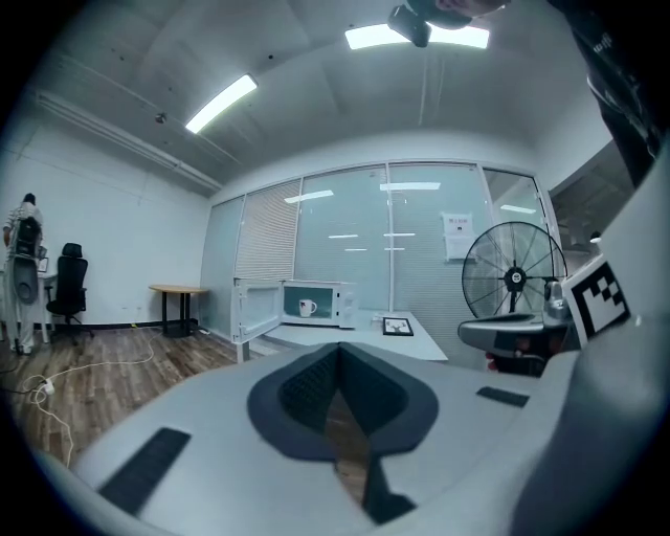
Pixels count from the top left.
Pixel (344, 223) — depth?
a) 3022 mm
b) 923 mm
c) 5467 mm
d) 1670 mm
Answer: d
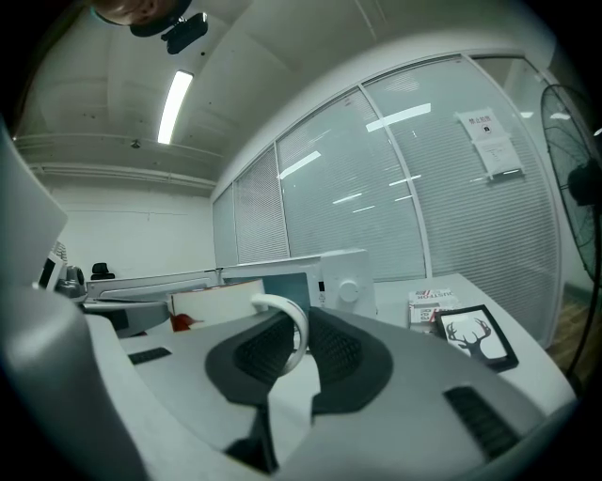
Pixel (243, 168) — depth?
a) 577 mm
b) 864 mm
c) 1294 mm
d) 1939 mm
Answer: d
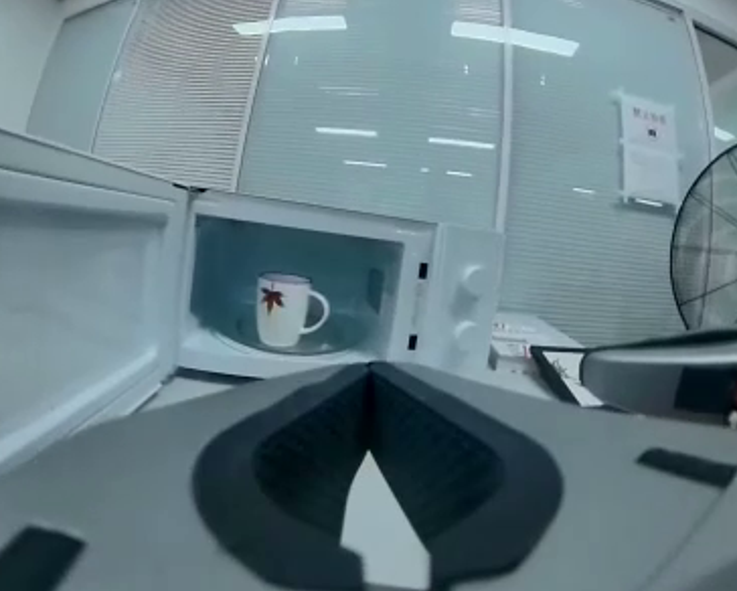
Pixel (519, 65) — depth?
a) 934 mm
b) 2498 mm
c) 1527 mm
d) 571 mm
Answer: a
